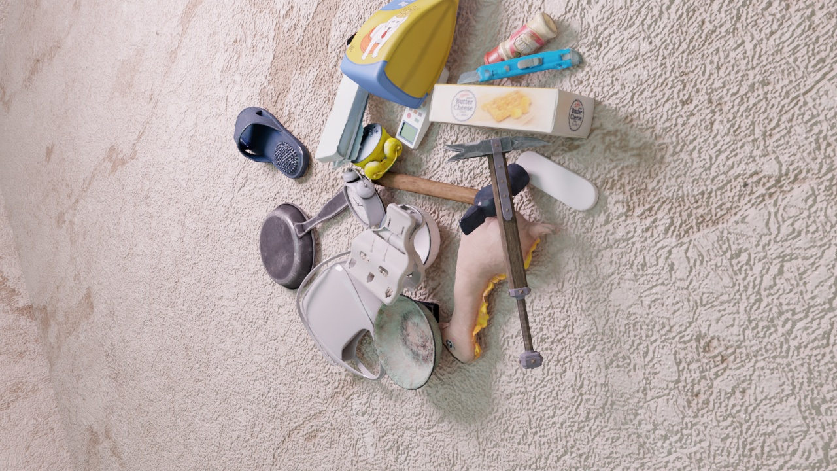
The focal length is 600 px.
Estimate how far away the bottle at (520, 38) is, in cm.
86.4
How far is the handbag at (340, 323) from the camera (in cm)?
109.7
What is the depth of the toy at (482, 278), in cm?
91.0
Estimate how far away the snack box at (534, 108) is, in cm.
84.6
